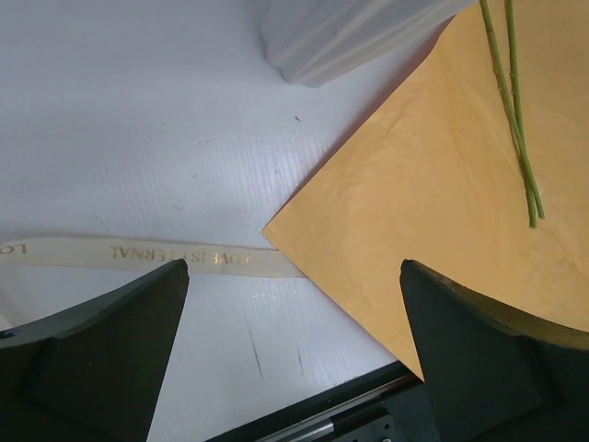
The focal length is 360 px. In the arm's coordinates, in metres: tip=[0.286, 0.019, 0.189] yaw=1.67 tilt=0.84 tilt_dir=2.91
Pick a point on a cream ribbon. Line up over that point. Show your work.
Cream ribbon: at (64, 250)
Spot straight below the gripper: (226, 228)
Error right in the picture ≈ -0.121 m
Error up in the picture ≈ -0.012 m
Picture right, in the arm's axes = (cos(yaw), sin(yaw)) = (cos(1.67), sin(1.67)) = (-0.099, 0.995)
Picture up, in the arm's axes = (-sin(yaw), cos(yaw)) = (-0.995, -0.099)
Move = error right · picture right + error up · picture up = -0.121 · (-0.099, 0.995) + (-0.012) · (-0.995, -0.099) = (0.024, -0.119) m
Target = tip + move = (0.286, 0.019) + (0.024, -0.119) = (0.310, -0.100) m
Length of the move = √(0.024² + (-0.119)²) = 0.121 m
Already lined up (within 0.02 m)? 0.121 ≥ 0.02, so no
